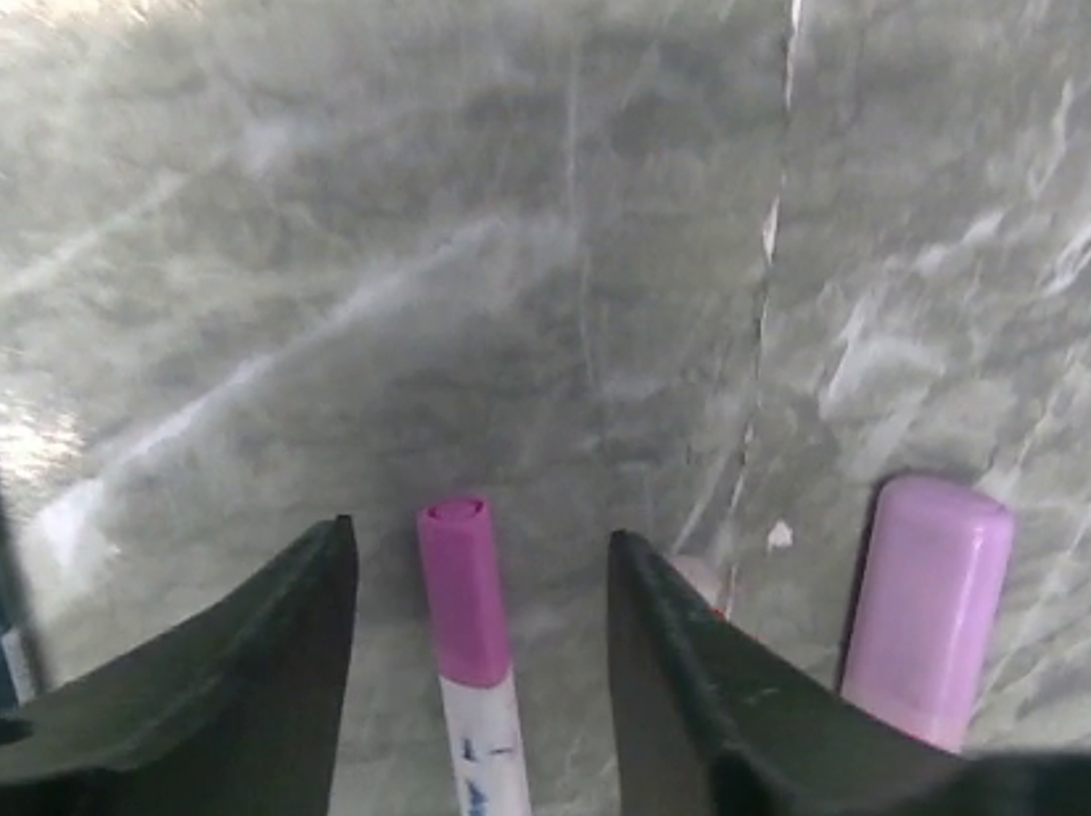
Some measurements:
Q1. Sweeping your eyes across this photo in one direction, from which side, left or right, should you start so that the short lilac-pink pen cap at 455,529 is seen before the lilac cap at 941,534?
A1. left

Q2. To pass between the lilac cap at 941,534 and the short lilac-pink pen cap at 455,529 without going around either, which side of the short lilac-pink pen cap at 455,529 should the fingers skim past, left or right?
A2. right

